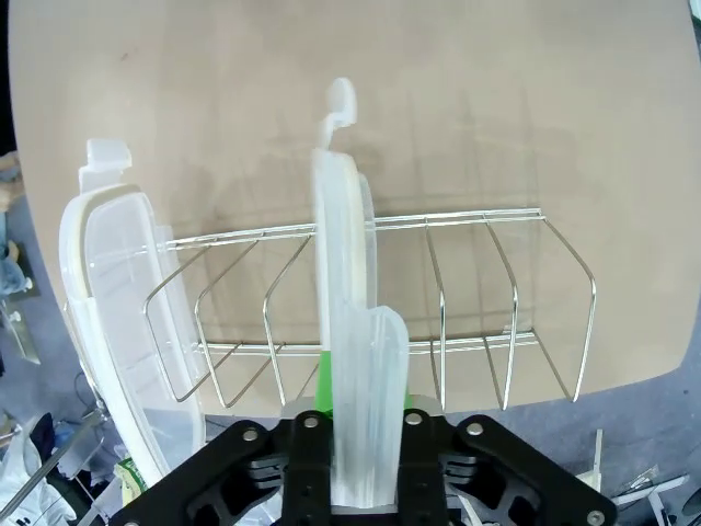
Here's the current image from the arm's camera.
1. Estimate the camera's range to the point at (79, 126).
26.5 cm from the camera.
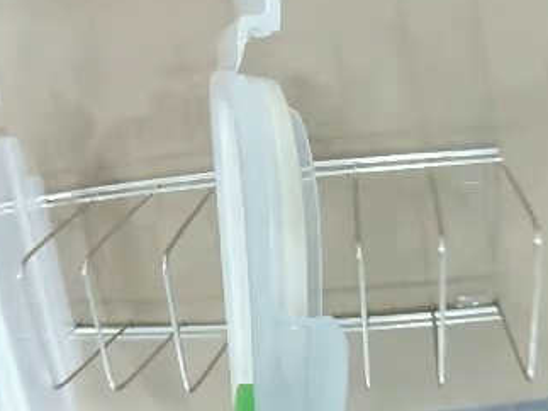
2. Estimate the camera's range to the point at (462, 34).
29.1 cm from the camera.
